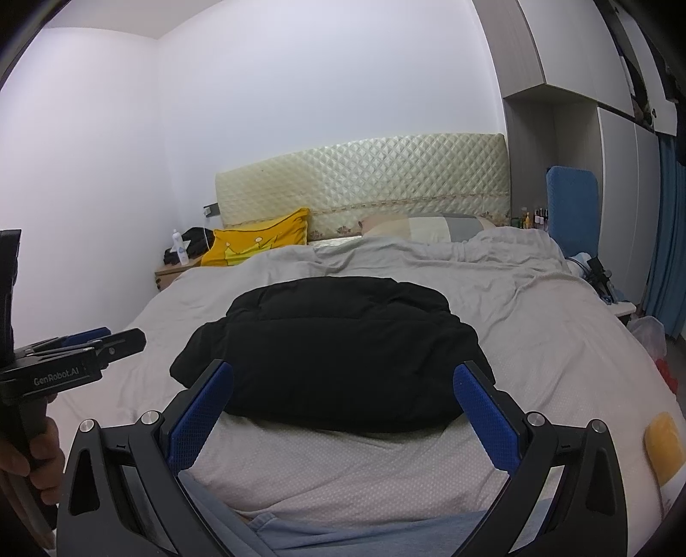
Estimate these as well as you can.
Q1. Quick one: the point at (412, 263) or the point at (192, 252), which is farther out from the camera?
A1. point at (192, 252)

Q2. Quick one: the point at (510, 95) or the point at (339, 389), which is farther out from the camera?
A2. point at (510, 95)

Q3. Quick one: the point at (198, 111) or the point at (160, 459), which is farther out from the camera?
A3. point at (198, 111)

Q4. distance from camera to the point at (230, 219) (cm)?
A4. 152.6

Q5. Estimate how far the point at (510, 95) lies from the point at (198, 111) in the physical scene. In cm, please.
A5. 191.1

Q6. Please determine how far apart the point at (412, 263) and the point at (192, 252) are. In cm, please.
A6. 137.1

